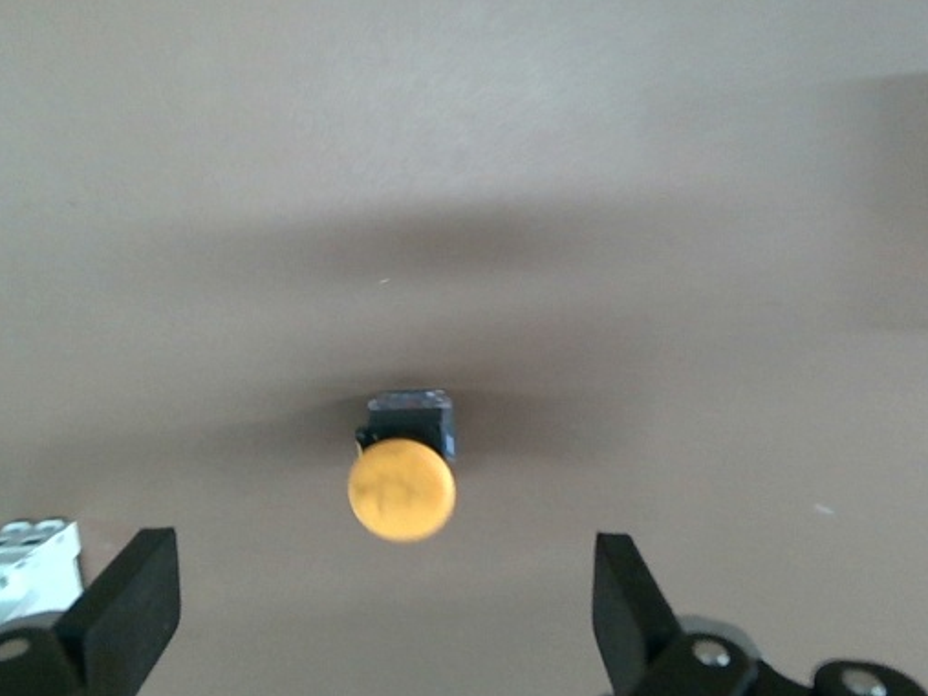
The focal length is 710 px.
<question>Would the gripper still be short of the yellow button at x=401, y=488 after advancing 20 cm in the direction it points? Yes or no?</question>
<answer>no</answer>
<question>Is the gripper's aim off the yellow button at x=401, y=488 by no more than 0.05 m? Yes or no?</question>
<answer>yes</answer>
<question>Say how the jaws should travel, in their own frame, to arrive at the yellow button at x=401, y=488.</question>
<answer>left: 0.2 cm, down: 2.2 cm, forward: 9.3 cm</answer>
